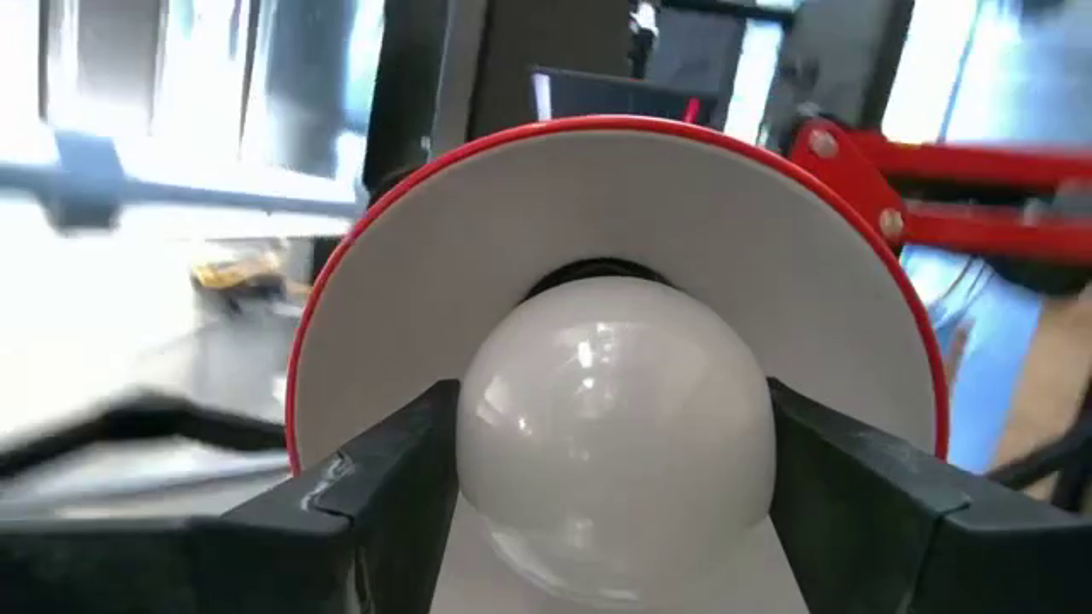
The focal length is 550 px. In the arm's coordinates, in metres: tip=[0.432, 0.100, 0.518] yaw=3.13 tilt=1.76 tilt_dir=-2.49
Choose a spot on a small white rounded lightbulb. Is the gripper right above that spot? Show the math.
Small white rounded lightbulb: pixel (616, 417)
Spot straight below the gripper: (609, 402)
Error right in the image ≈ -0.012 m
Error up in the image ≈ -0.021 m
Image right, in the arm's axes = (cos(yaw), sin(yaw)) = (cos(3.13), sin(3.13)) = (-1.000, 0.012)
Image up, in the arm's axes = (-sin(yaw), cos(yaw)) = (-0.012, -1.000)
Move = error right × image right + error up × image up = -0.012 × (-1.000, 0.012) + (-0.021) × (-0.012, -1.000) = (0.012, 0.021) m
Goal = tip + move = (0.432, 0.100) + (0.012, 0.021) = (0.444, 0.121) m
Length of the move = √(0.012² + 0.021²) = 0.024 m
Lined up (within 0.02 m)? 0.024 ≥ 0.02, so no
